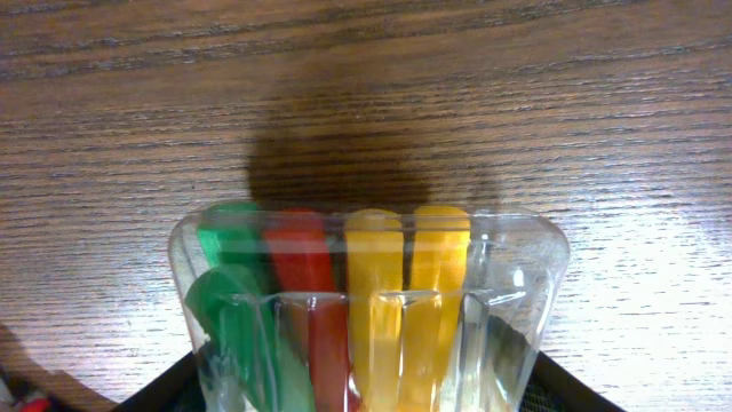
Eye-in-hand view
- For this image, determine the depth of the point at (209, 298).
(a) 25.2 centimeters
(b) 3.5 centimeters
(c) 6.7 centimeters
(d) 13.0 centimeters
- c
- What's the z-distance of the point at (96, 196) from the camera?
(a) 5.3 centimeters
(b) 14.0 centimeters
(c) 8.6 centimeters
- c
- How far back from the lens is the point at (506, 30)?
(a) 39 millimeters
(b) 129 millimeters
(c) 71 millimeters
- c
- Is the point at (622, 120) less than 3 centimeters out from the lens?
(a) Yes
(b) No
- b
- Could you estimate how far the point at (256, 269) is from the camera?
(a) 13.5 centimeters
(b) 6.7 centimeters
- b
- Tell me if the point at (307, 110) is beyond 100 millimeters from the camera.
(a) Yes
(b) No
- b
